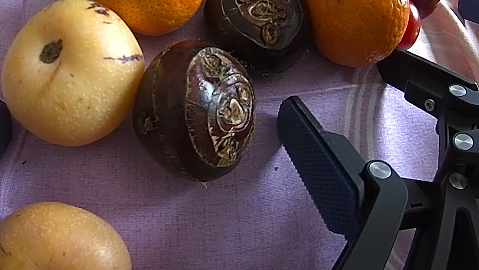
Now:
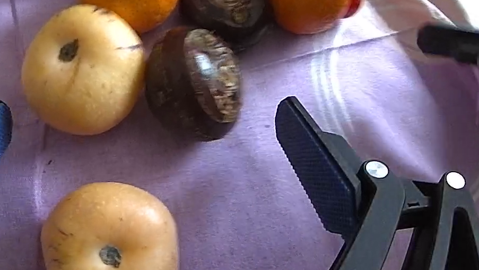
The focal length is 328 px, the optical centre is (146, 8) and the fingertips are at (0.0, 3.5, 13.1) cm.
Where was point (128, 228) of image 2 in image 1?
[70, 264]
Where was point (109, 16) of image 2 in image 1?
[105, 17]
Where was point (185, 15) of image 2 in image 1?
[209, 22]
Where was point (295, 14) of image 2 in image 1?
[337, 40]
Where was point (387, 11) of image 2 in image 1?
[439, 51]
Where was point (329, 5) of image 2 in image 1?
[378, 35]
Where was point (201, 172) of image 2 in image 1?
[186, 208]
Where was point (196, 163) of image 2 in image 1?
[182, 197]
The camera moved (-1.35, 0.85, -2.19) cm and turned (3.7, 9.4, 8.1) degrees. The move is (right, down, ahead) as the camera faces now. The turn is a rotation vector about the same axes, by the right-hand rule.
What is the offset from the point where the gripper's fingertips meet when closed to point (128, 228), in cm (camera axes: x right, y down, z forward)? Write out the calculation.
Same point in image 1: (70, 264)
Lens distortion: too large to triangulate
Depth by eye ≈ 7.4 cm
Right of the camera ≈ -0.5 cm
Down from the camera ≈ 6.0 cm
Offset = (right, down, depth) − fingertips = (-0.5, 6.0, 7.4) − (0.0, 3.5, 13.1) = (-0.5, 2.5, -5.7) cm
Is that point where the fingertips would close? no
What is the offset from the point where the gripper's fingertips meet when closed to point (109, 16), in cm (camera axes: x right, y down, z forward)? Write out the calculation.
Same point in image 1: (105, 17)
Lens distortion: small
Corrected for the turn = (105, 17) rotated by (-3.7, -9.4, -8.1) degrees = (52, 49)
Disparity in x = 52 − 109 = -57 px
Pixels from centre = 52 − 146 = -94 px
Depth = (focal length × move right − pixels from centre × move ahead) / disparity = (328 × (-1.35) − (-94) × (-2.19)) / (-57) = (-442.8 − 205.86) / (-57) = -648.66 / (-57) = 11.4 cm
Right of the camera = (x − centre x) × depth / focal length = (109 − 146) × 11.4 / 328 = -1.3 cm
Down from the camera = (y − centre y) × depth / focal length = (16 − 8) × 11.4 / 328 = 0.3 cm
Offset = (right, down, depth) − fingertips = (-1.3, 0.3, 11.4) − (0.0, 3.5, 13.1) = (-1.3, -3.2, -1.7) cm
Is that point where the fingertips would close? no
